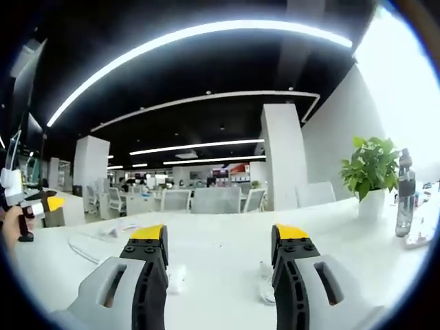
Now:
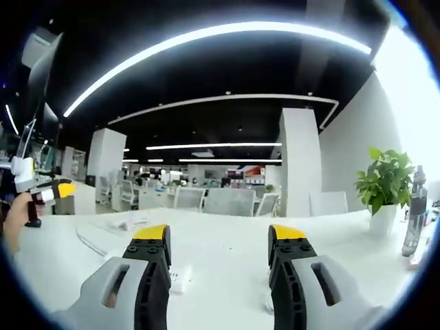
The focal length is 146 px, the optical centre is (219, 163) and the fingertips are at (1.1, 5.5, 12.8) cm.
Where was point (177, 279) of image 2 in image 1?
[171, 279]
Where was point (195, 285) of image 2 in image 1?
[190, 285]
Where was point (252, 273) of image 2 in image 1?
[246, 268]
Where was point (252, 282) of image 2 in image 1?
[246, 276]
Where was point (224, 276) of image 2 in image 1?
[218, 273]
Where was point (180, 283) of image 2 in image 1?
[174, 283]
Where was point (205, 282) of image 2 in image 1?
[200, 280]
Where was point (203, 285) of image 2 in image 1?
[199, 284]
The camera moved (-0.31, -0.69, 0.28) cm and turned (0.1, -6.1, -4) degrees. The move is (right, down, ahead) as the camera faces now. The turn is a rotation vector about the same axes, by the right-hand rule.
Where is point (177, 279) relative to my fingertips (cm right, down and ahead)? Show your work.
Same point in image 1: (171, 279)
Lens distortion: too large to triangulate
Estimated depth: about 23.2 cm
Right of the camera: about -9.0 cm
Down from the camera: about 25.2 cm
Offset = (right, down, depth) - fingertips = (-9.0, 25.2, 23.2) - (1.1, 5.5, 12.8) = (-10.1, 19.7, 10.4) cm
Between the fingers? no
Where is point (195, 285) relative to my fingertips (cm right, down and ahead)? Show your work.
Same point in image 1: (190, 285)
Lens distortion: too large to triangulate
Estimated depth: about 22.0 cm
Right of the camera: about -4.9 cm
Down from the camera: about 25.2 cm
Offset = (right, down, depth) - fingertips = (-4.9, 25.2, 22.0) - (1.1, 5.5, 12.8) = (-6.0, 19.7, 9.2) cm
Between the fingers? no
